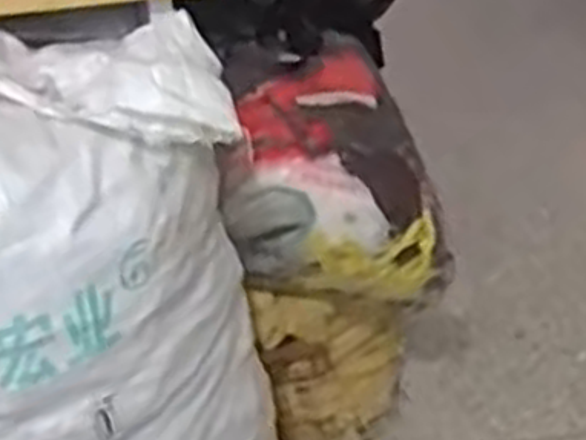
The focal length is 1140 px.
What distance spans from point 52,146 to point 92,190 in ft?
0.168

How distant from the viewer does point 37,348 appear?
93.8 centimetres

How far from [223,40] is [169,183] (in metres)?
0.542

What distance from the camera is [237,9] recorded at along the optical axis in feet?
4.832

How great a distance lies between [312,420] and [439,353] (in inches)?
11.09

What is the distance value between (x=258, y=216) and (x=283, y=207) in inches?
1.19

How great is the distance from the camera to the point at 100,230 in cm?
96.7

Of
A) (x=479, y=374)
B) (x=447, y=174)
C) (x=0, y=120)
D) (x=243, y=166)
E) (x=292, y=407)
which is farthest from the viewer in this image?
(x=447, y=174)

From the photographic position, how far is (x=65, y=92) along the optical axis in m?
0.994

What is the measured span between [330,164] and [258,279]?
157mm

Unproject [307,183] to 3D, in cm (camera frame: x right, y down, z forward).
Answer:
(1.6, -4.2, 130.7)

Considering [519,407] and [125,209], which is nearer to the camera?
[125,209]

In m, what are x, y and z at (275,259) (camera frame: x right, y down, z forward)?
(-0.021, 0.044, 1.307)

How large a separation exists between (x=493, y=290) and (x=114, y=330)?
110.9 centimetres

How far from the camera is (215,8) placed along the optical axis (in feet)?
4.814

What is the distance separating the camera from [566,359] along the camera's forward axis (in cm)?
182.3

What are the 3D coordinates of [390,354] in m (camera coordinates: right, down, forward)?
(0.136, 0.190, 1.667)

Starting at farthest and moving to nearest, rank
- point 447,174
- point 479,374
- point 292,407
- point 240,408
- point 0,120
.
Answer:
point 447,174 > point 479,374 > point 292,407 > point 240,408 > point 0,120

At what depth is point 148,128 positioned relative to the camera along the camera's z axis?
3.188 feet

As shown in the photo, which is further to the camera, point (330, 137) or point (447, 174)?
point (447, 174)

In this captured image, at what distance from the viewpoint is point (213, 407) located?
1062 mm

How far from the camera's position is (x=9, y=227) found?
924 mm

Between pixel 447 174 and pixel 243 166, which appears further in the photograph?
pixel 447 174
